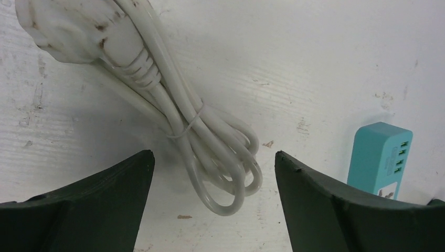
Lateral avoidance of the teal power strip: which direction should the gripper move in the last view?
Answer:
left
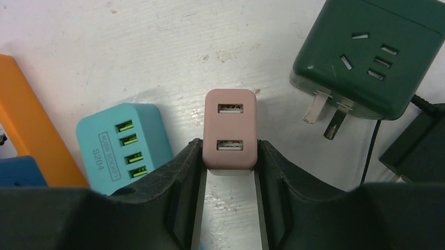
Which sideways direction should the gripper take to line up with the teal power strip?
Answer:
left
